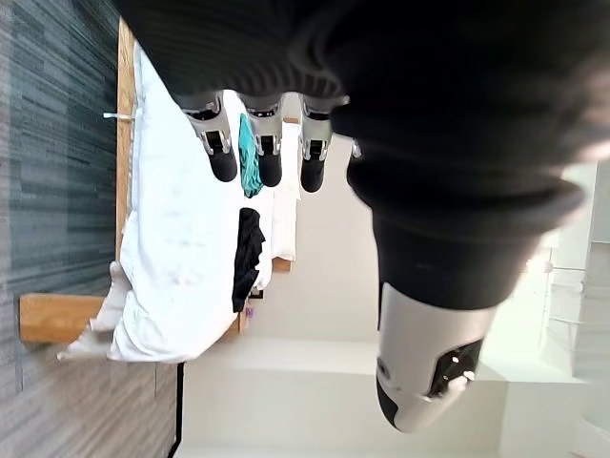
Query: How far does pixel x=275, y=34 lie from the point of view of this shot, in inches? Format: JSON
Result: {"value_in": 2.5}
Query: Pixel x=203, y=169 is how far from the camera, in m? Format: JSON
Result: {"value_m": 0.781}
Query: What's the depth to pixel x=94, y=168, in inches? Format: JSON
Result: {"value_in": 41.0}
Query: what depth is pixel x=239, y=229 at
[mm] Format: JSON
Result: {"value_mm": 892}
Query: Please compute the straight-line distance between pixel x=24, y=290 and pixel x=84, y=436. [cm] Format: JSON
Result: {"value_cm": 61.8}
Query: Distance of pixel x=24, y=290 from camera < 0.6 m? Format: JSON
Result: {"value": false}
